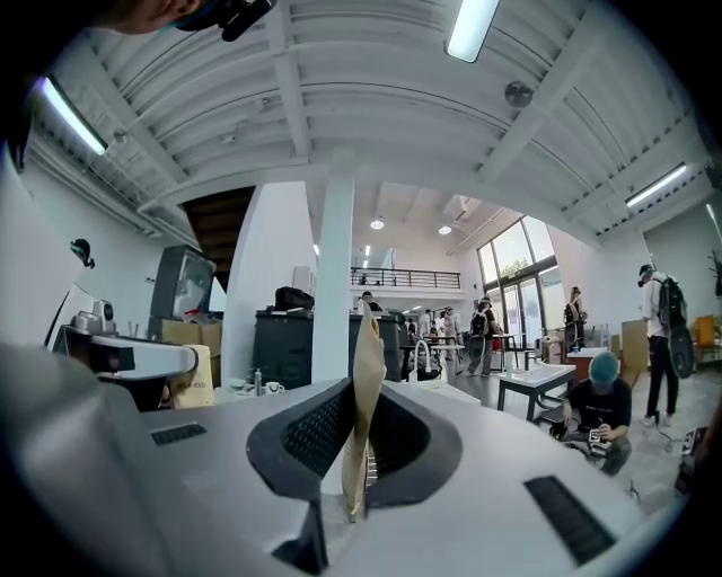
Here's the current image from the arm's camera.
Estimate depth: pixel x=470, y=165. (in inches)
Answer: 56.2
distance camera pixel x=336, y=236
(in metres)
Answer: 1.133
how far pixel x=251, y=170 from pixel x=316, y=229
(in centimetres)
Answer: 403.7
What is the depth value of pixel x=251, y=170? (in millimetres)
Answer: 1273
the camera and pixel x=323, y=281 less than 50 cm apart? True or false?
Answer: False
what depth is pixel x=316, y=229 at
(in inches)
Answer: 204.6
